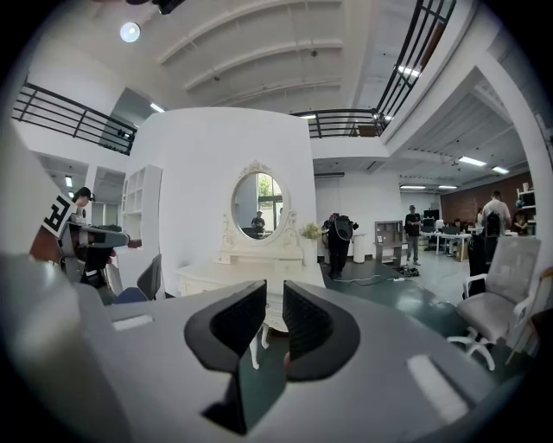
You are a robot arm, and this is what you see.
For this image, determine the depth of the spot at (365, 237). (Unit: meters)
I'd estimate 3.52 m.
What distance separates the spot at (359, 173) from the spot at (219, 170) (meters)?
Best guess: 3.97 m.
Which of the spot at (219, 170) and the spot at (254, 297) is the camera farther from?
The spot at (219, 170), it's more distant.
Looking at this photo, would you say the spot at (376, 227) is nearer to the camera than the spot at (275, 189)?
No.
How far into the scene is the spot at (155, 177), counting from the camera (meters)?
1.50 m, roughly.
is the camera less than 2 m away from the spot at (359, 173)
No.
